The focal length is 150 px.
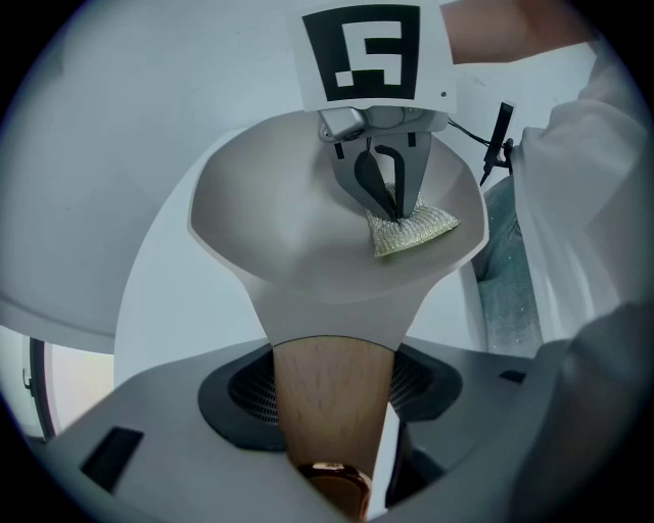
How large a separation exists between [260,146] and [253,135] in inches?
0.79

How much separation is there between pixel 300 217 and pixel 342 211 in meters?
0.060

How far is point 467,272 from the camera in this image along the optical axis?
0.176 metres

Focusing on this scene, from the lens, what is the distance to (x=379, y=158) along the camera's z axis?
0.217 metres

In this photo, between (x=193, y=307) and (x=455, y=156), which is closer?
(x=455, y=156)

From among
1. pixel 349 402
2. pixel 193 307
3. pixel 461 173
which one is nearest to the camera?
pixel 349 402

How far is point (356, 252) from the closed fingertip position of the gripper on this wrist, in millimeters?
99

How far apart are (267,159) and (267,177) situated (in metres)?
0.030

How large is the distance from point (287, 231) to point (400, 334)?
0.577 ft

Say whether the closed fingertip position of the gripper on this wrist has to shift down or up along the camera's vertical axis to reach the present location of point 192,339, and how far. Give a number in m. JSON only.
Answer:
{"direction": "down", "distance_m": 0.056}

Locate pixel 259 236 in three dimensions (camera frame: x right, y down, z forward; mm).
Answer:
(-83, -29, 177)

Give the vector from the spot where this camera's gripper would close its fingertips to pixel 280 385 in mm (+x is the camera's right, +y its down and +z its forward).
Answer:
(-36, 21, -35)

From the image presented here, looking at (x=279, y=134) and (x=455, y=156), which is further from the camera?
(x=279, y=134)

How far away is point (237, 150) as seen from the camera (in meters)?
0.173

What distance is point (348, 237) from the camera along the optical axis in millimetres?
196

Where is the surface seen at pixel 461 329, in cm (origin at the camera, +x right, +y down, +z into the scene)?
(16.9, 8.7, 14.9)

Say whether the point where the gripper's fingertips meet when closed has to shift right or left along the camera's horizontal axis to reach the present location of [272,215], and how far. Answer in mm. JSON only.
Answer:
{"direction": "left", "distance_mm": 88}

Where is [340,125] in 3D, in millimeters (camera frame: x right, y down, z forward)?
(9, -89, 82)

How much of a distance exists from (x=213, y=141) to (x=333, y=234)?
0.679 meters

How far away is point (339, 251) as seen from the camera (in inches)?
7.30

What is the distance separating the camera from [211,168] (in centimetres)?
14.5

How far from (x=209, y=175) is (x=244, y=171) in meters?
0.057

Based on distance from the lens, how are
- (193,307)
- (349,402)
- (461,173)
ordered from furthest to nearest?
(193,307) → (461,173) → (349,402)

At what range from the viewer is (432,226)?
144 mm

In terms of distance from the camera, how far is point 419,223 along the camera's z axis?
6.16 inches

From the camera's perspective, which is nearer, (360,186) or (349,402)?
(349,402)

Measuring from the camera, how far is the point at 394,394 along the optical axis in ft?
0.257
